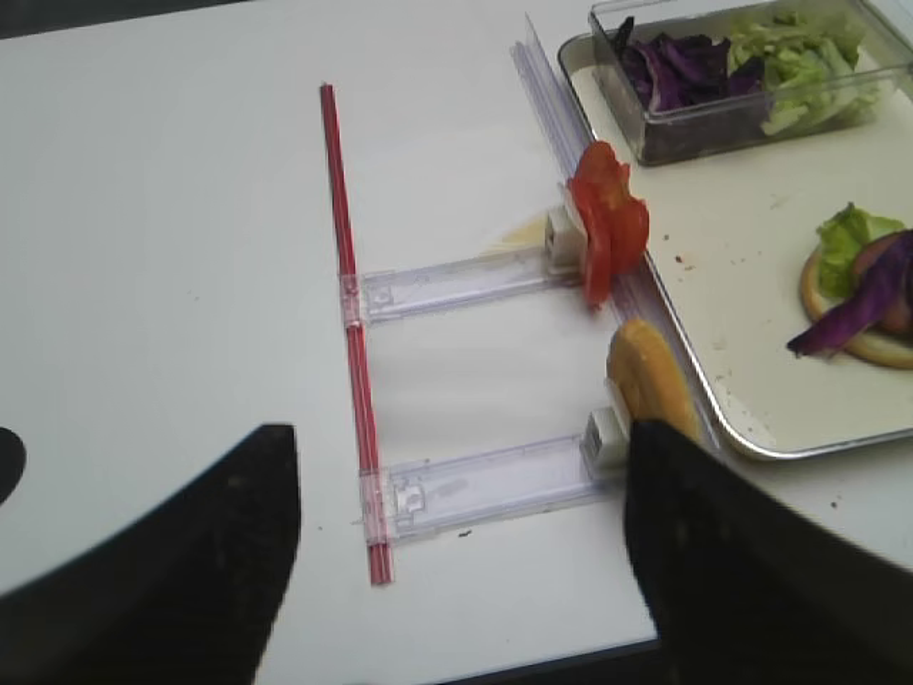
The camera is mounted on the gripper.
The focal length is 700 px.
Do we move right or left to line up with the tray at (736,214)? Right.
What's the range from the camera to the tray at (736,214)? 46.4 cm.
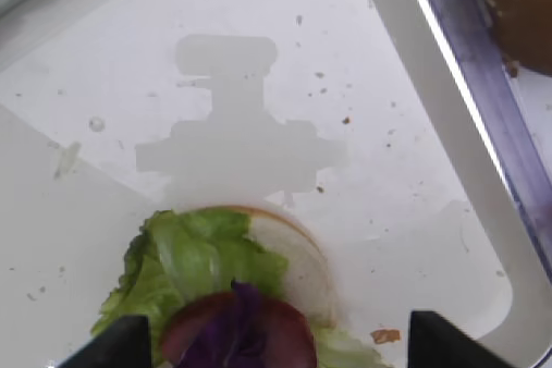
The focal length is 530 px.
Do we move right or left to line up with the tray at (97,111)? Left.
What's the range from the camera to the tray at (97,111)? 20.9 cm.
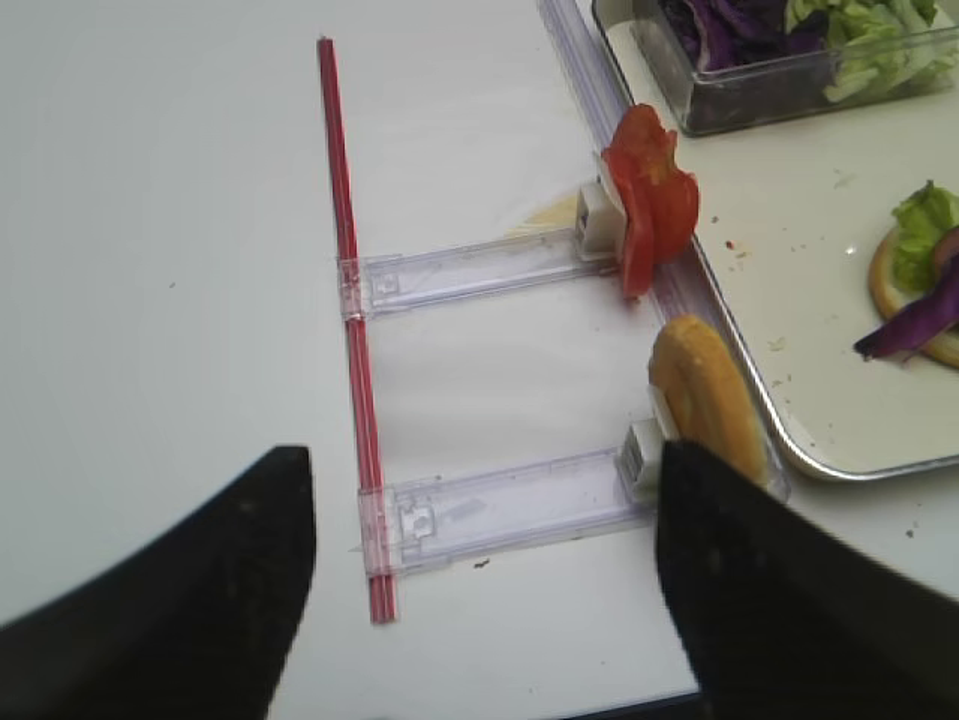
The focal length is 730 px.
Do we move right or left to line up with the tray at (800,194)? Right.
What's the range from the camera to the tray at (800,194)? 42.3 cm.
